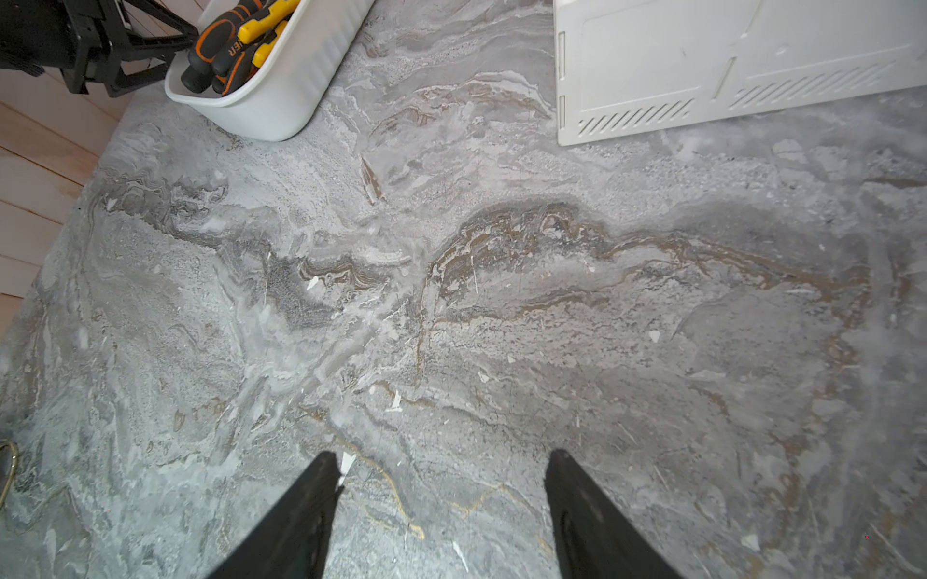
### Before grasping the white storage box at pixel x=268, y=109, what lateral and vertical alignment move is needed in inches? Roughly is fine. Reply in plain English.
That's 7 inches left and 4 inches up.

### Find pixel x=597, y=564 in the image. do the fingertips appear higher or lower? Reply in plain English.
In the image, the fingertips appear higher than pixel x=597, y=564.

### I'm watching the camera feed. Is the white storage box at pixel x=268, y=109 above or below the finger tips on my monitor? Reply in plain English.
In the picture, the white storage box at pixel x=268, y=109 is above the finger tips.

